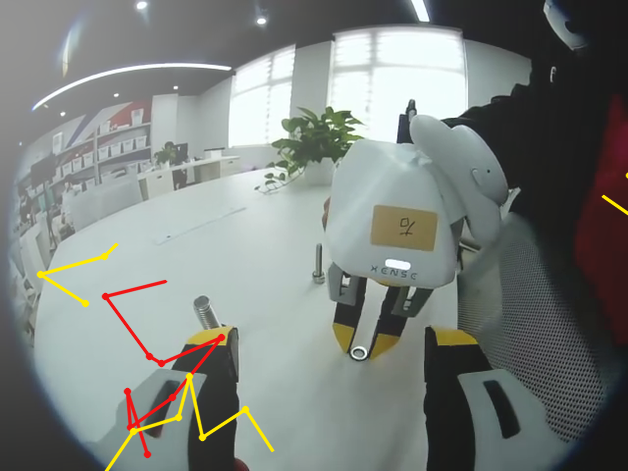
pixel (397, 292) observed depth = 155 millimetres
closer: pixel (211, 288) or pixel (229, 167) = pixel (211, 288)
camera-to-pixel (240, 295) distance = 267 millimetres
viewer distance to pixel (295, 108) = 2590 millimetres
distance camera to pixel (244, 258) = 354 millimetres
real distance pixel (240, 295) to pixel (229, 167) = 3264 millimetres
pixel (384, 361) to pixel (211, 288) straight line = 255 millimetres
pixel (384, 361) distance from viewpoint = 188 millimetres
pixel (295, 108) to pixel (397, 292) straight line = 3174 millimetres
